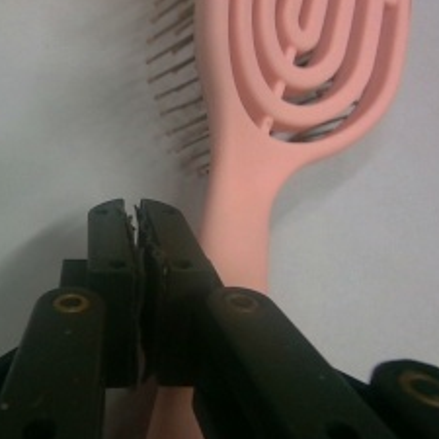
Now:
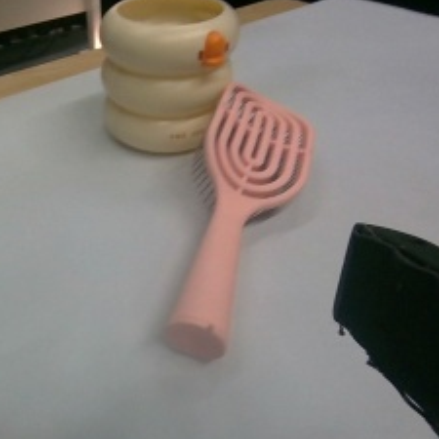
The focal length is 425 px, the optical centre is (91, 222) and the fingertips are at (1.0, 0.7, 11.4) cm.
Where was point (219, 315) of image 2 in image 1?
out of view
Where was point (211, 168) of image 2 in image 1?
[214, 65]
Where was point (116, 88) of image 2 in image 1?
out of view
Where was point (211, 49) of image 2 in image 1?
out of view
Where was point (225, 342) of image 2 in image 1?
out of view
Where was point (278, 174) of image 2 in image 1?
[344, 71]
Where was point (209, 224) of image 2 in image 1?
[206, 222]
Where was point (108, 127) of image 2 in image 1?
out of view
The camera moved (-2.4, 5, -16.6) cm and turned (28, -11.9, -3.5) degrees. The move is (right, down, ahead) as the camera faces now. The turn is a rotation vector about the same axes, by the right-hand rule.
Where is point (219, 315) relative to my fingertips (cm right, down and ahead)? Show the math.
Same point in image 1: out of view, so can't triangulate
Estimated depth: about 19.8 cm
Right of the camera = (x - centre x) * depth / focal length = (219 - 91) * 19.8 / 425 = 6.0 cm
Down from the camera = (y - centre y) * depth / focal length = (315 - 222) * 19.8 / 425 = 4.3 cm
From the fingertips = (right, down, depth) - fingertips = (6.0, 4.3, 19.8) - (1.0, 0.7, 11.4) = (5.0, 3.6, 8.4) cm
Between the fingers? no
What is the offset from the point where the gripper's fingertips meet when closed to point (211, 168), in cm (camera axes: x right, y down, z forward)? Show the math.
Same point in image 1: (214, 65)
Lens distortion: small
Corrected for the turn = (214, 65) rotated by (-28, 11.9, 3.5) degrees = (313, 287)
Shift in y = 287 - 168 = 119 px
Pixels from centre = 287 - 222 = 65 px
Depth = (focal length * move down - pixels from centre * move ahead) / shift = (425 * 5 - 65 * (-16.6)) / 119 = (2125 - (-1079)) / 119 = 3204 / 119 = 26.9 cm
Right of the camera = (x - centre x) * depth / focal length = (211 - 91) * 26.9 / 425 = 7.6 cm
Down from the camera = (y - centre y) * depth / focal length = (168 - 222) * 26.9 / 425 = -3.4 cm
From the fingertips = (right, down, depth) - fingertips = (7.6, -3.4, 26.9) - (1.0, 0.7, 11.4) = (6.6, -4.1, 15.5) cm
Between the fingers? no
